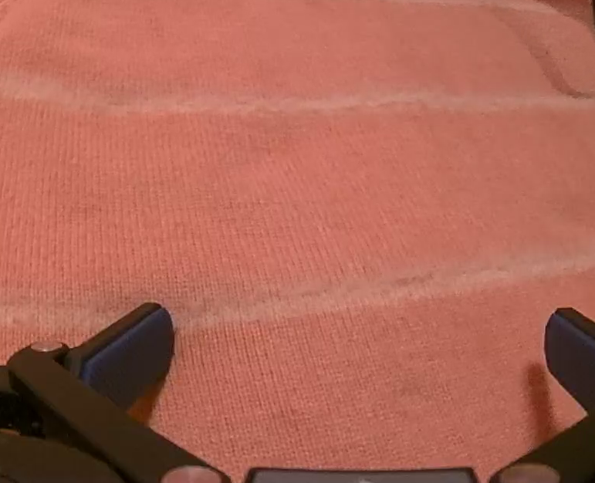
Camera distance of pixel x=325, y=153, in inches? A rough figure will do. Its depth is about 8 in.
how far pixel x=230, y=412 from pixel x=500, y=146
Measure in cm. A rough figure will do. I get 15 cm.
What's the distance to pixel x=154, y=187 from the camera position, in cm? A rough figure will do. The depth is 18 cm.
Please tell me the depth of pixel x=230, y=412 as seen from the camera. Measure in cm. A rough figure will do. Pixel x=230, y=412 sits about 14 cm away.
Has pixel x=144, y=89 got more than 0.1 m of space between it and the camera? Yes.
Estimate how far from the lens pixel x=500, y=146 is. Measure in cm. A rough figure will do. 22 cm from the camera.
